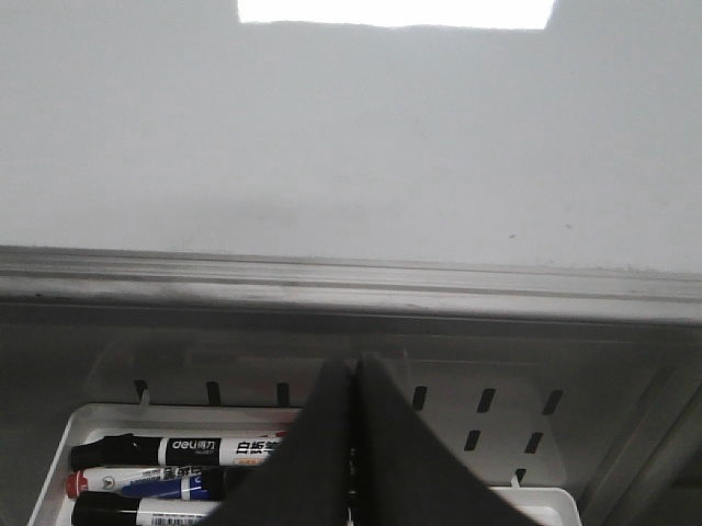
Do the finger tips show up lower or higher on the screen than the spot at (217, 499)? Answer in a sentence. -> The finger tips are higher in the picture.
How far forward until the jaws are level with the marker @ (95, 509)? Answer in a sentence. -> The gripper's remaining advance to be level with the marker @ (95, 509) is 11 centimeters.
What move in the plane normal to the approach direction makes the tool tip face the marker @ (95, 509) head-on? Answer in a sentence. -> Pointing the fingers straight at the marker @ (95, 509) calls for a shift of 13 centimeters left and 14 centimeters down.
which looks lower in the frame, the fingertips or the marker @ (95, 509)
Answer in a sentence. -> The marker @ (95, 509) is lower in the frame.
